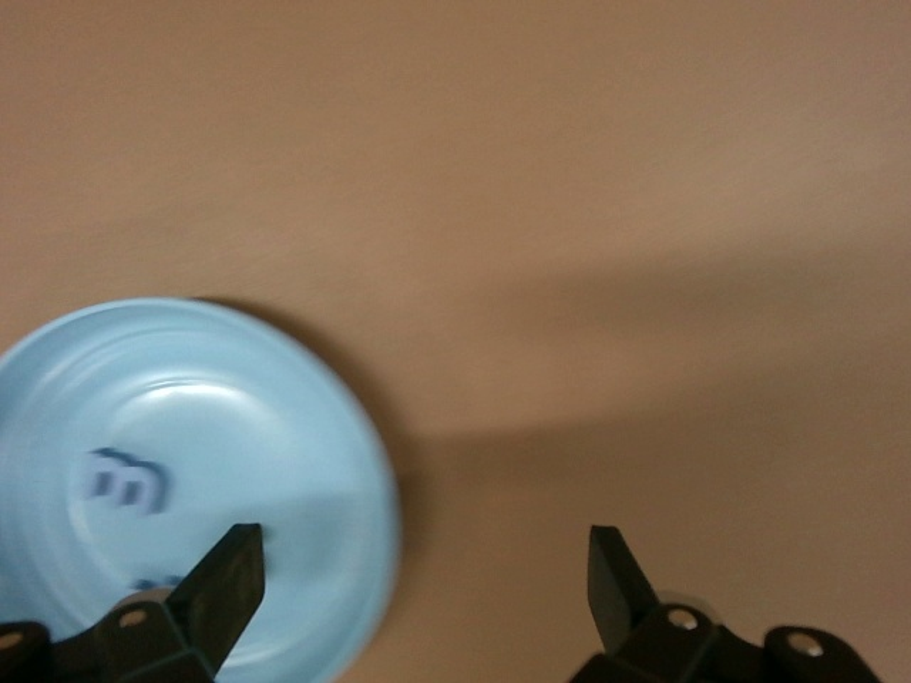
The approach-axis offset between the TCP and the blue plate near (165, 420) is 9.6 cm.
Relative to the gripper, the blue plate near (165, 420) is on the left.
